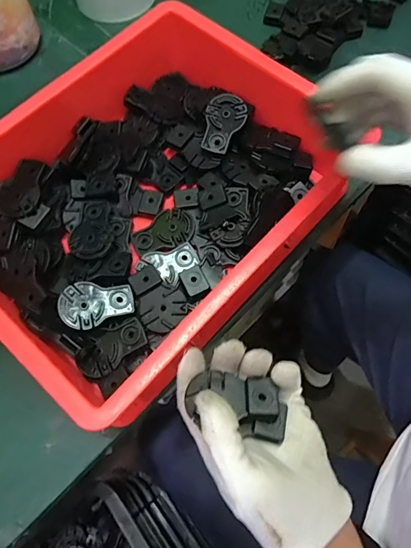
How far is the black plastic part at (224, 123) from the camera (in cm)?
44.8
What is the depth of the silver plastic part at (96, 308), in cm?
37.0
